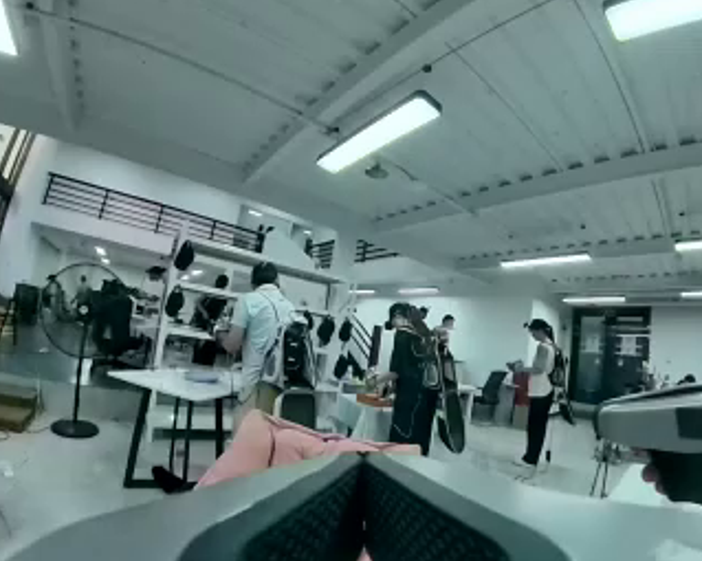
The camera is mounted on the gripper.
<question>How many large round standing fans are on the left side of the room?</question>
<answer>There is one standing fan.</answer>
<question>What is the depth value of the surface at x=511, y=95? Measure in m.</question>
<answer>1.97 metres</answer>
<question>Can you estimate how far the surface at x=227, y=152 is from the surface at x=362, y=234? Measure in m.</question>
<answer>2.08 metres</answer>
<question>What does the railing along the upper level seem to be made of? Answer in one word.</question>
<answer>Metal</answer>
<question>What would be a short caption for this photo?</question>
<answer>People working in a large white workshop</answer>
